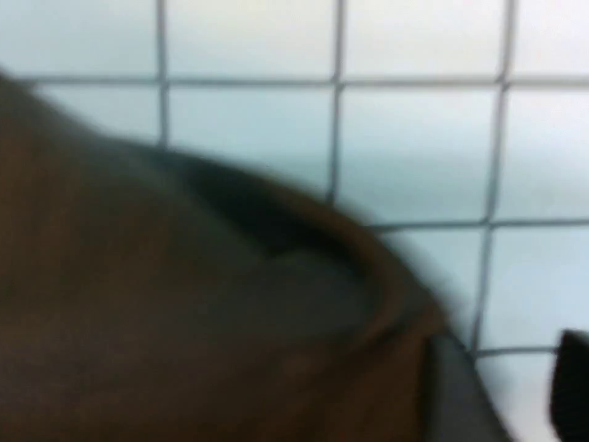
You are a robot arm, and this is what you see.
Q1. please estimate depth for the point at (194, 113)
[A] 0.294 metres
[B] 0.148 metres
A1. B

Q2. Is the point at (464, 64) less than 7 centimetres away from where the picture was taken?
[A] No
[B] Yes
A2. A

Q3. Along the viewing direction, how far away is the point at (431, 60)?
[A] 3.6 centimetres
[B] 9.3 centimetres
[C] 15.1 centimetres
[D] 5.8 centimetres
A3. C

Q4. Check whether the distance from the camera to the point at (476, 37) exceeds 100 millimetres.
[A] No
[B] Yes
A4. B

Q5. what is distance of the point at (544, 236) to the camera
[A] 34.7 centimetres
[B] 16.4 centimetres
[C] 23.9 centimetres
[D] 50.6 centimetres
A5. B

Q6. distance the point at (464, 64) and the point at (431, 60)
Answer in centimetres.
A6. 0.9 centimetres

